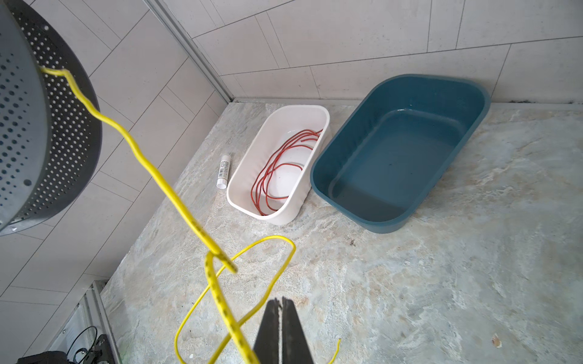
Q1. Compute the depth of the spot at (x=425, y=301) in camera coordinates.
1: 6 in 2: 10 in
A1. 2

Q2. Compute the depth of the white bin seen at (x=277, y=217) in camera coordinates.
1: 14 in 2: 20 in
A2. 1

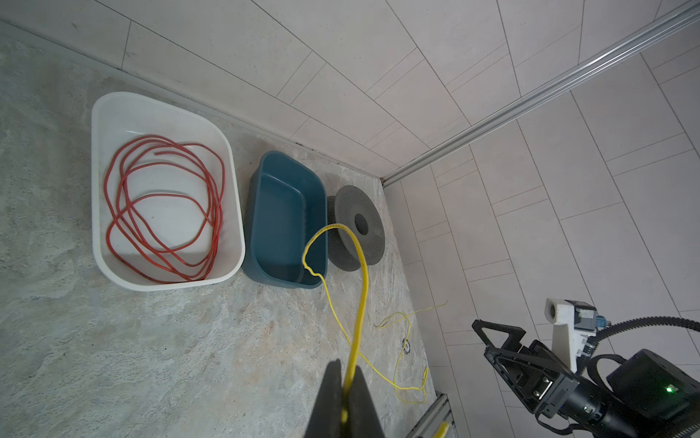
Q3. Compute the depth of the spot at (x=93, y=242) in camera coordinates.
1: 16 in 2: 10 in
A3. 2

Q4. Compute the depth of the spot at (x=268, y=334) in camera coordinates.
1: 5 in 2: 31 in 3: 17 in 4: 9 in
A4. 3

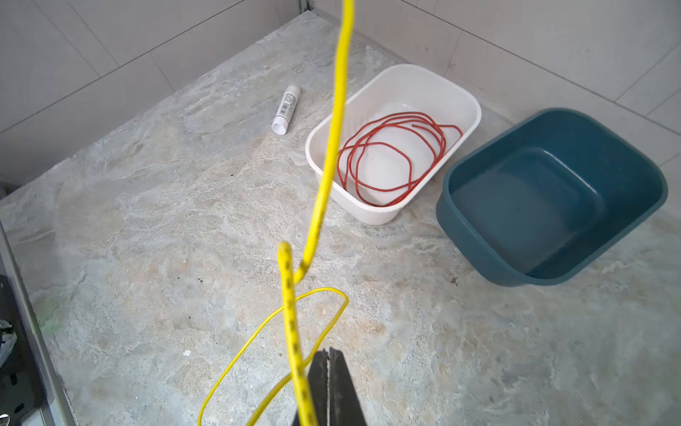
Q5. Compute the depth of the table seen at (x=165, y=221) in camera coordinates.
1: 8 in 2: 25 in 3: 14 in 4: 5 in
A5. 3

Q6. Compute the depth of the spot at (x=165, y=291) in camera coordinates.
1: 24 in 2: 13 in 3: 44 in
A6. 2

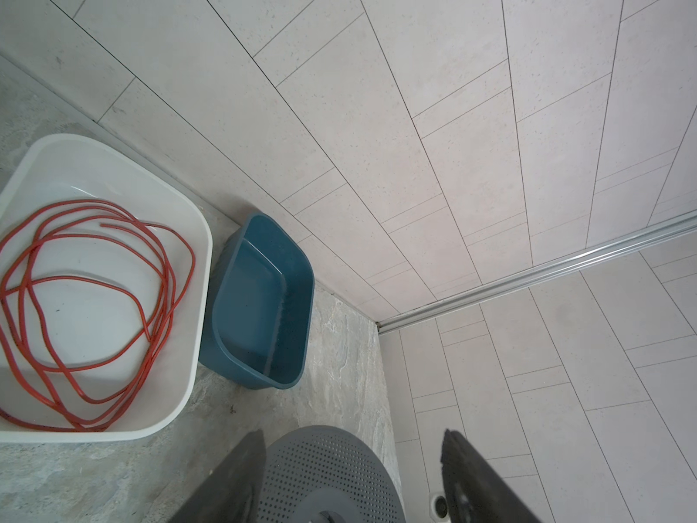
Q7. Compute the depth of the white tub seen at (x=194, y=344) in camera coordinates.
1: 71 in 2: 12 in 3: 21 in 4: 39 in
A7. 2

Q8. Compute the depth of the empty blue tub seen at (x=261, y=385) in camera coordinates.
1: 14 in 2: 7 in 3: 30 in 4: 62 in
A8. 1

